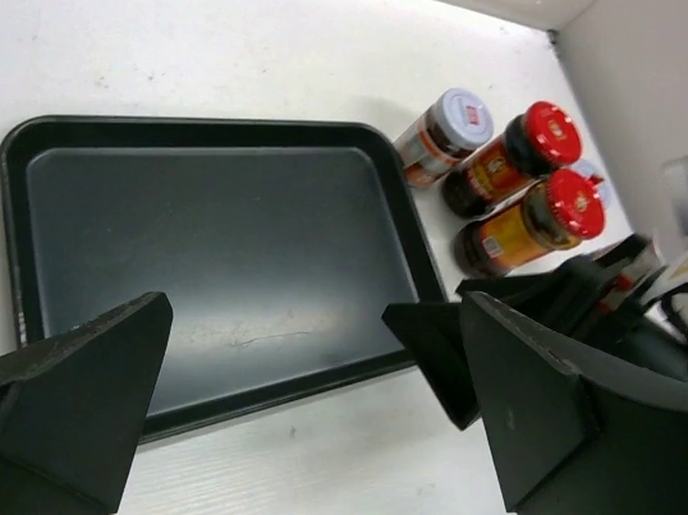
Distance between the surface at (131, 493) and the red-lidded jars at (531, 146) please
=> From the surface at (131, 493) to the red-lidded jars at (531, 146) it is 16.4 inches.
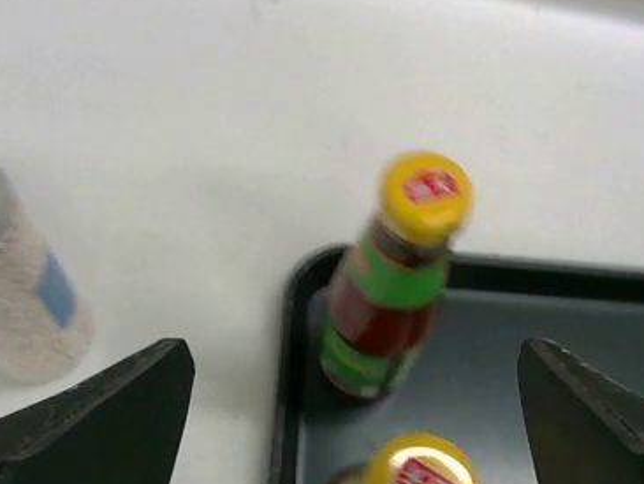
Distance between the surface at (102, 44) and the surface at (252, 127) please
=> From the surface at (102, 44) to the surface at (252, 127) it is 5.0 inches.
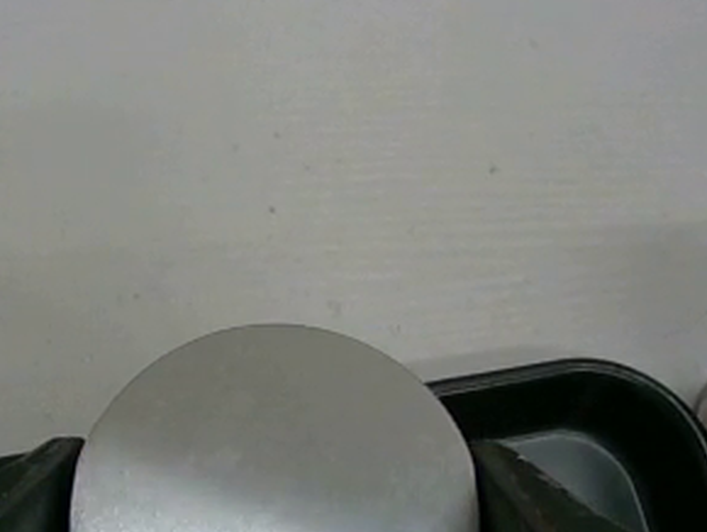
Distance between the pellet jar at (264, 455) and the surface at (398, 247) please
=> From the pellet jar at (264, 455) to the surface at (398, 247) it is 7.7 inches.
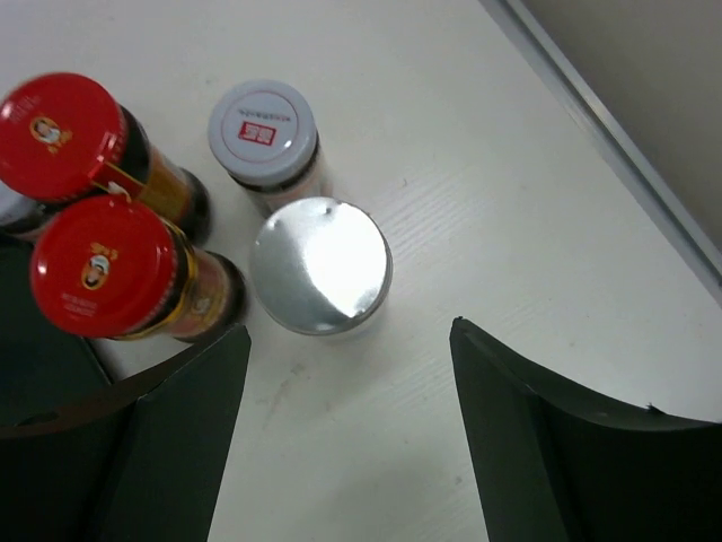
Distance between the logo lid at (262, 122) and the plain silver lid at (322, 265) please
=> From the logo lid at (262, 122) to the plain silver lid at (322, 265) it is 4.4 inches.
